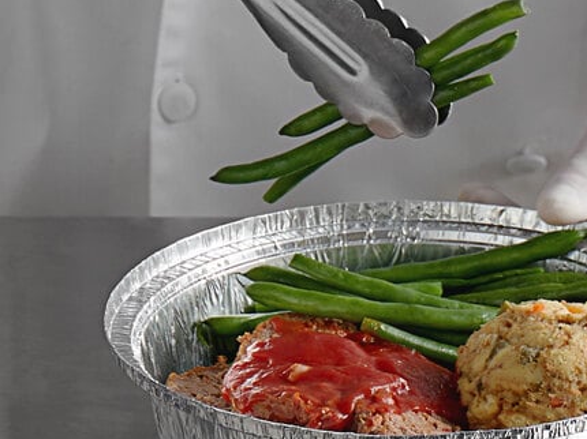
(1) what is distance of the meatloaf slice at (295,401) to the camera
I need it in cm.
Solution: Estimated at 69.7 cm.
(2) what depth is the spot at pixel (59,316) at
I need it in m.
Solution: It's roughly 0.858 m from the lens.
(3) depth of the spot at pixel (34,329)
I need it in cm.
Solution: Approximately 84.7 cm.
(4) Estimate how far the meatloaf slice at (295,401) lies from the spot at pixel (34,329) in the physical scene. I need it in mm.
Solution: Roughly 192 mm in a straight line.
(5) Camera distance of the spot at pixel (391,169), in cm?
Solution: It's 100.4 cm away.
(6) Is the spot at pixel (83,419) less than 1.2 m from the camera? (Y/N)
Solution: Y
